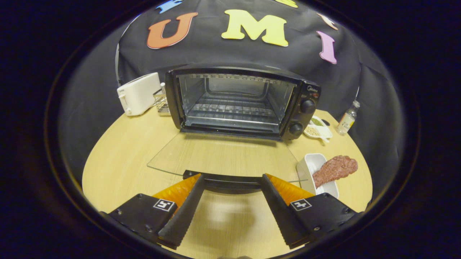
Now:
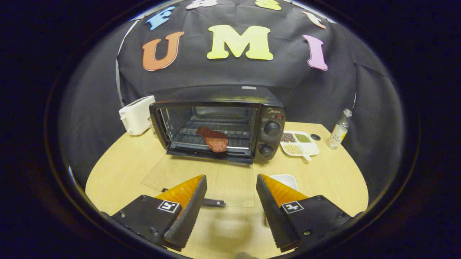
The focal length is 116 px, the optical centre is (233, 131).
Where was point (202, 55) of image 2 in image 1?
[216, 34]
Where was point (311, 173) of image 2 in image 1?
[329, 154]
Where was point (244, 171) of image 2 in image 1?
[271, 150]
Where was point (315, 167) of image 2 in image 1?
[330, 150]
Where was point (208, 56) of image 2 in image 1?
[222, 35]
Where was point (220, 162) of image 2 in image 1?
[245, 141]
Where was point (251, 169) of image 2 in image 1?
[278, 148]
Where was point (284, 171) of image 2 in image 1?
[307, 151]
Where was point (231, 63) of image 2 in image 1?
[246, 45]
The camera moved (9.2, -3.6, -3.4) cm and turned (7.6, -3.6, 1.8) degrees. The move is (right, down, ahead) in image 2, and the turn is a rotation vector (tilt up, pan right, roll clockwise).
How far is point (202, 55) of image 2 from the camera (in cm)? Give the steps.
In image 1: (216, 34)
Lens distortion: too large to triangulate
Depth ~ 48.5 cm
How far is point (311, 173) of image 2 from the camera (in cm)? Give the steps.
In image 1: (329, 154)
Lens distortion: too large to triangulate
Depth ~ 26.8 cm
